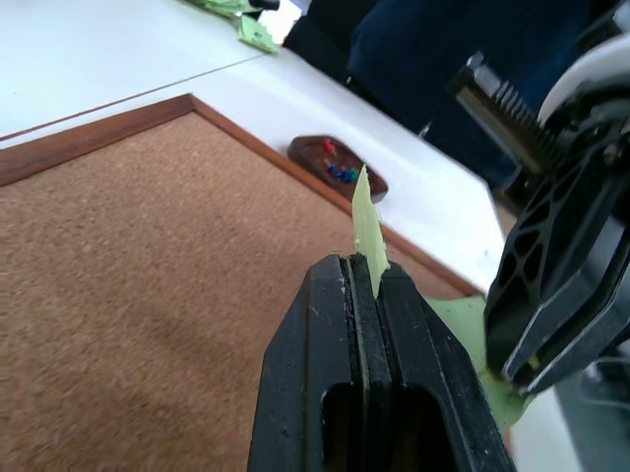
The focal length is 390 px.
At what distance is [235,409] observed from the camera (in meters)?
0.149

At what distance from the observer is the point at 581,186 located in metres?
0.107

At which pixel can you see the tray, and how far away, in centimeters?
(338, 166), 36.2 centimeters

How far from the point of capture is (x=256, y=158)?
30.6 cm

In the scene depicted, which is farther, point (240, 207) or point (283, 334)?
point (240, 207)

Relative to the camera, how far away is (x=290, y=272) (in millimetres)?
225

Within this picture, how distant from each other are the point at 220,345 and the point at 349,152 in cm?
28.5

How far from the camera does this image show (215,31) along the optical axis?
0.516 meters

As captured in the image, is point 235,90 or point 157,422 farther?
point 235,90

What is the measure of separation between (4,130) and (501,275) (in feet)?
0.794

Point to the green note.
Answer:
(371, 230)

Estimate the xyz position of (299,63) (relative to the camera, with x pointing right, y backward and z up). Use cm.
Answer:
(-2.6, -62.9, 28.4)

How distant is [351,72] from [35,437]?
2.074 feet

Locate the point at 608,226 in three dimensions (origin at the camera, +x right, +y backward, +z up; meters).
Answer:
(0.073, -0.095, 0.003)

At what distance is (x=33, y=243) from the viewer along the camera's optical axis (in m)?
0.157

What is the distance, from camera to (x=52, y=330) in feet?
0.449

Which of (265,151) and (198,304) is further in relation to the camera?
(265,151)

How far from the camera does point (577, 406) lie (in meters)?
0.299

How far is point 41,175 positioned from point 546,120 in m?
0.221
